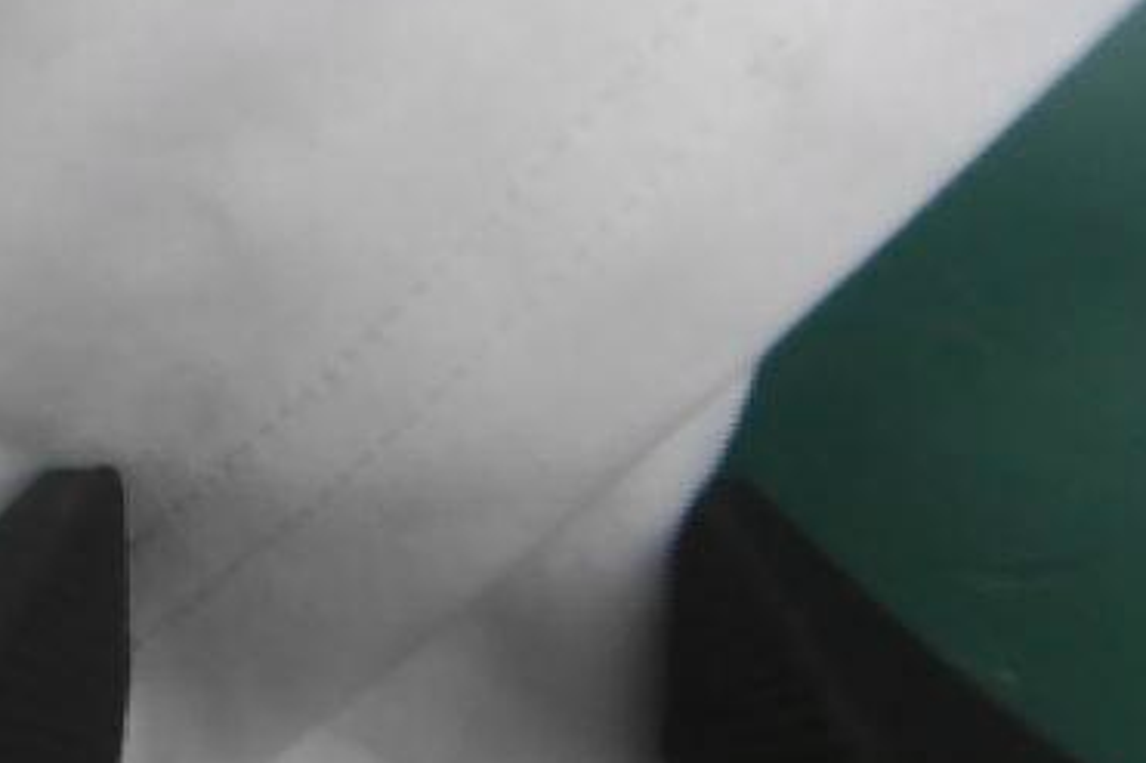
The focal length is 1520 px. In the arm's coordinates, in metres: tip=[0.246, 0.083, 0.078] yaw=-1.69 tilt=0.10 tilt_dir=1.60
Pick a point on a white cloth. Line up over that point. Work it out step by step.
White cloth: at (276, 16)
Spot straight below the gripper: (396, 585)
Offset right in the image ≈ -0.010 m
Offset up in the image ≈ 0.047 m
Image right, in the arm's axes = (cos(yaw), sin(yaw)) = (cos(-1.69), sin(-1.69)) = (-0.119, -0.993)
Image up, in the arm's axes = (-sin(yaw), cos(yaw)) = (0.993, -0.119)
Move = offset right * image right + offset up * image up = -0.010 * (-0.119, -0.993) + 0.047 * (0.993, -0.119) = (0.048, 0.004) m
Goal = tip + move = (0.246, 0.083) + (0.048, 0.004) = (0.294, 0.087) m
Distance to move = sqrt(0.048^2 + 0.004^2) = 0.048 m
Lined up to begin with (within 0.02 m)? 0.048 >= 0.02, so no
